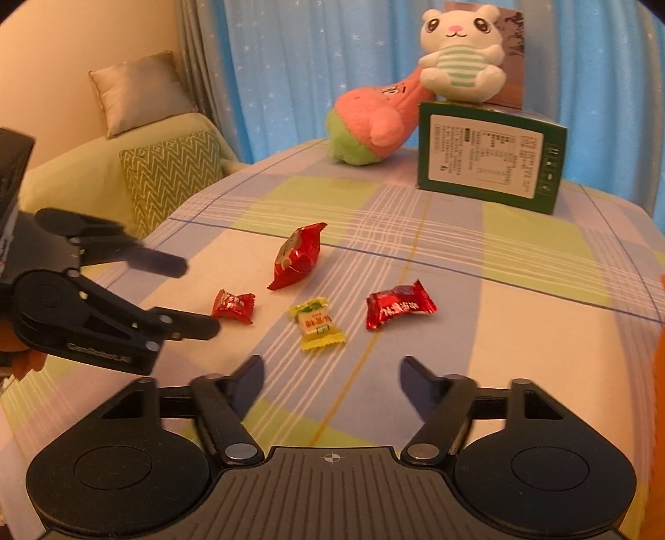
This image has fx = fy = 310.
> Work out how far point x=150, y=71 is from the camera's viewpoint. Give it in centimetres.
98.0 centimetres
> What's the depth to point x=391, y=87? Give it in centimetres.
47.1 centimetres
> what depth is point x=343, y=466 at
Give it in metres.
0.053 metres
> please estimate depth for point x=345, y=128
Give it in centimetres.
45.9 centimetres
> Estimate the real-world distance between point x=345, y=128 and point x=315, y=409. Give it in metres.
0.434 metres
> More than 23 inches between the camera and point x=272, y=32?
Yep
